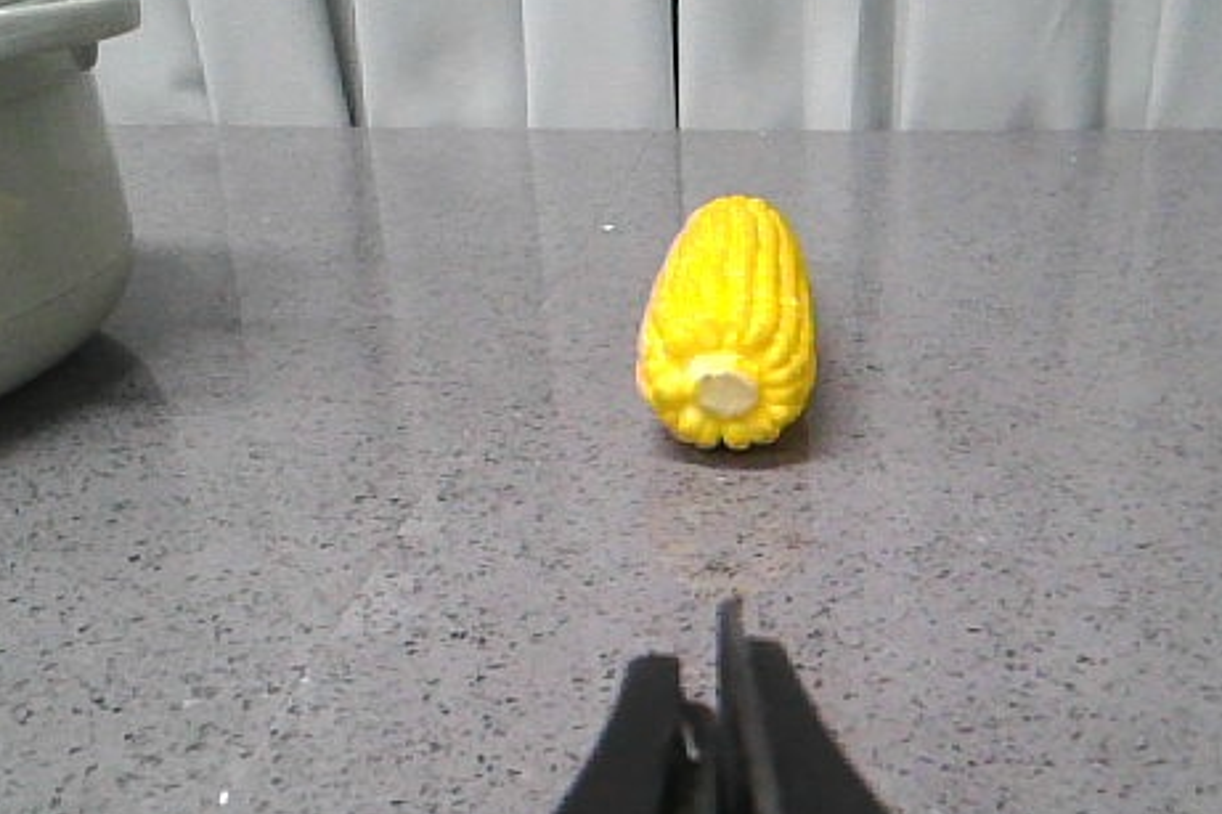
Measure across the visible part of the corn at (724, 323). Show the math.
Physical size ≈ 5.0 cm
Edges: (640, 323), (815, 323)
Apparent size = 815 - 640 = 175 px
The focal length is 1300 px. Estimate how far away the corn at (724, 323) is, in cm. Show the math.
Depth = focal length · physical size / apparent size = 1300 · 5.0 / 175 = 37.1 cm
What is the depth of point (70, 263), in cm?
40.5
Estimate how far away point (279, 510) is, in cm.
35.3
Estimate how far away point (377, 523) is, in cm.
34.4
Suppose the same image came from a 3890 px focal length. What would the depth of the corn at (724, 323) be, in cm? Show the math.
Depth = focal length · physical size / apparent size = 3890 · 5.0 / 175 = 111.1 cm
